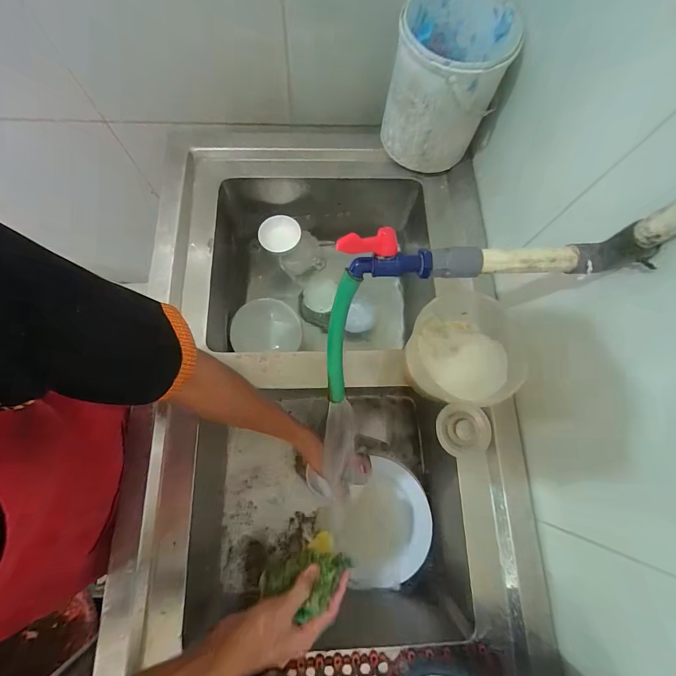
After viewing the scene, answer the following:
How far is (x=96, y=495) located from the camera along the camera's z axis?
15.35 inches

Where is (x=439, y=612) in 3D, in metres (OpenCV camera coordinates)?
(0.172, 0.468, 0.545)

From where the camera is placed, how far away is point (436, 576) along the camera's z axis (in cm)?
58.3

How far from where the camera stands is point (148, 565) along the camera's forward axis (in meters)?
0.451

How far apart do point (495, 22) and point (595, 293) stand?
1.615 ft

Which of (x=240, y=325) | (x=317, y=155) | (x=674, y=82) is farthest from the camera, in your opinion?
(x=240, y=325)

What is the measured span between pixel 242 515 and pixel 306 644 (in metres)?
0.327

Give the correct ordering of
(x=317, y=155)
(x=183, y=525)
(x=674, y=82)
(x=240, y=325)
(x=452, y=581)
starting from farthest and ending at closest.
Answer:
1. (x=240, y=325)
2. (x=317, y=155)
3. (x=452, y=581)
4. (x=183, y=525)
5. (x=674, y=82)

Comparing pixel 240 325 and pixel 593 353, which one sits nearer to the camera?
pixel 593 353

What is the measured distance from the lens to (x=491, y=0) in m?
0.506

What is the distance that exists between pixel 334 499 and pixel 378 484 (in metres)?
0.095

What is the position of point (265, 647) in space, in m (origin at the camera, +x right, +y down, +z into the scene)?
(-0.072, 0.308, 0.319)

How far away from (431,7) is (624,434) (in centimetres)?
69.6

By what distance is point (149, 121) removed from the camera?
2.274 feet

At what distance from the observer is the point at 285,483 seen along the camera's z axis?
2.145 ft

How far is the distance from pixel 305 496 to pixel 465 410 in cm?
37.3

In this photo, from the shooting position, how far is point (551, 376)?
42.7 centimetres

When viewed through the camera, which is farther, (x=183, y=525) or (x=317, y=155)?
(x=317, y=155)

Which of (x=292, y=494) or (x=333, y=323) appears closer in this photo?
(x=333, y=323)

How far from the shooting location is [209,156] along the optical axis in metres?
0.633

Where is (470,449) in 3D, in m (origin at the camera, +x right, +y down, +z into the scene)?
(0.205, 0.171, 0.493)

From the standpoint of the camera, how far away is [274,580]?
368 mm

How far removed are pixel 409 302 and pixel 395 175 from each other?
0.267 metres
